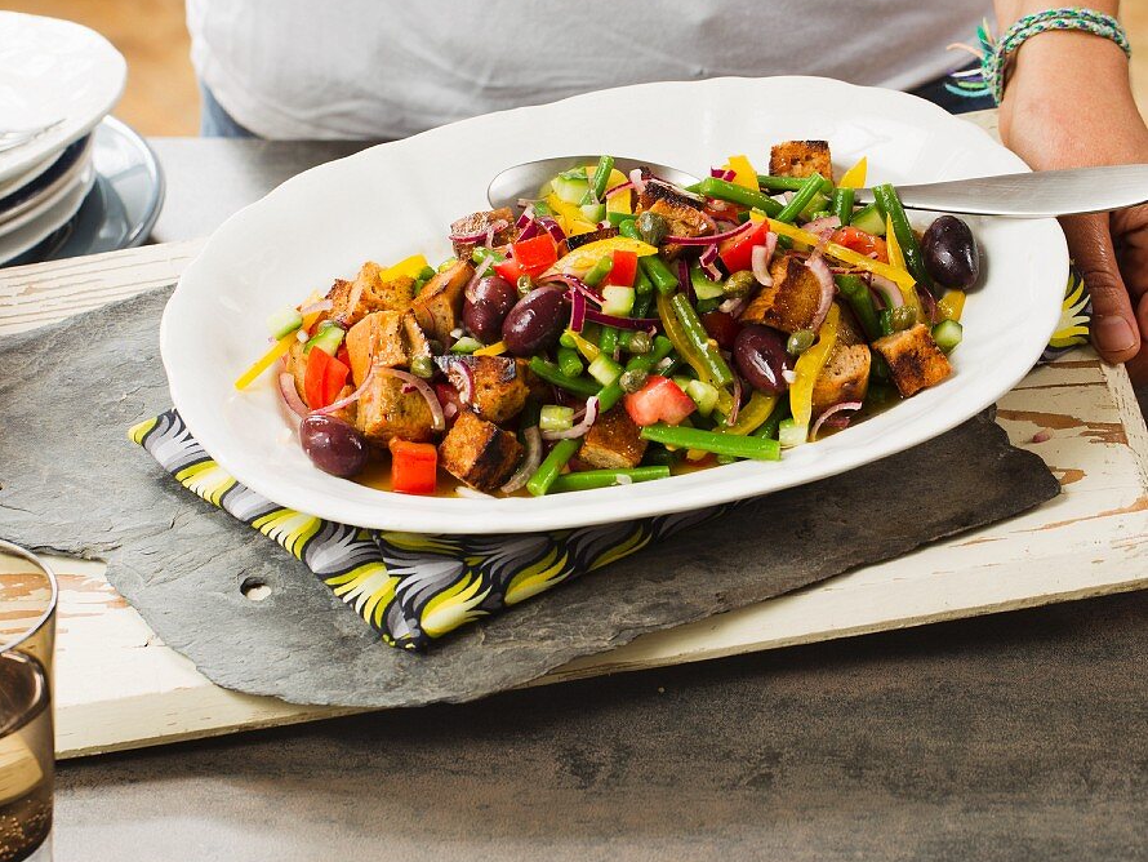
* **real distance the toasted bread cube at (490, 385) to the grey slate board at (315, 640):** 11.8 centimetres.
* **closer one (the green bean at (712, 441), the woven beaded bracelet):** The green bean.
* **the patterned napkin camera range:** 72.3 centimetres.
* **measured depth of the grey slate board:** 71.4 centimetres.
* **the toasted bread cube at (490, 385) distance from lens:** 76.2 centimetres.
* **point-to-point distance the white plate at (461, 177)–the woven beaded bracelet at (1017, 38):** 26.0 centimetres.
